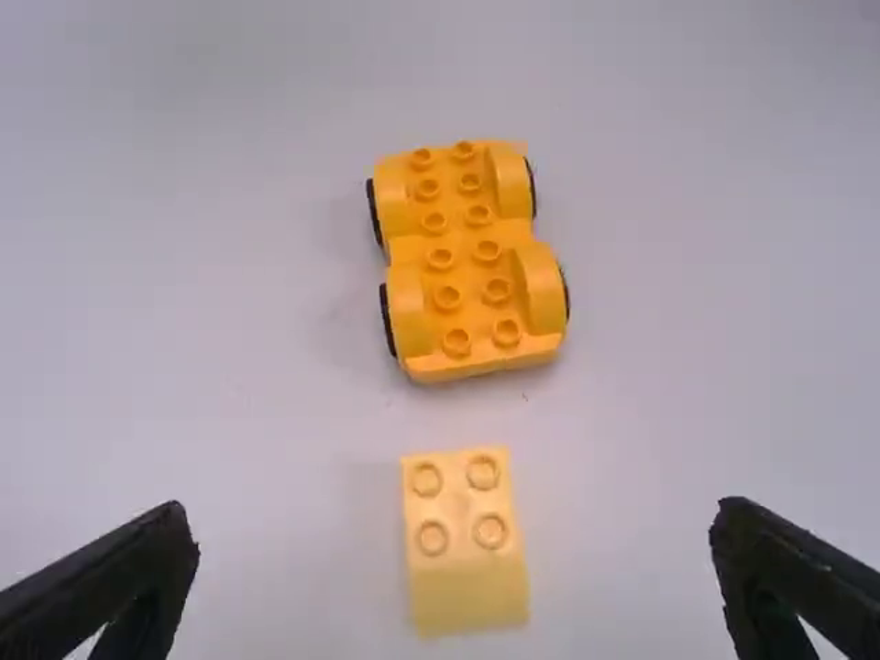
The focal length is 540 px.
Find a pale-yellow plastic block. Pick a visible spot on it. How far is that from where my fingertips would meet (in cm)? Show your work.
Where the fingertips would meet: pixel (454, 530), depth ≈ 9.5 cm
Pale-yellow plastic block: pixel (466, 552), depth ≈ 14.5 cm
Ahead = object depth - fingertip depth = 14.5 - 9.5 = 5.0 cm
Right of the fingertips ≈ 0.4 cm
Down from the fingertips ≈ 2.4 cm
Straight-line distance = √(ahead² + right² + down²) = √(5.0² + 0.4² + 2.4²) = 5.6 cm
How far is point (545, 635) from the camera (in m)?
0.153
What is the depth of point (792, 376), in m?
0.184
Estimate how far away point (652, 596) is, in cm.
15.6
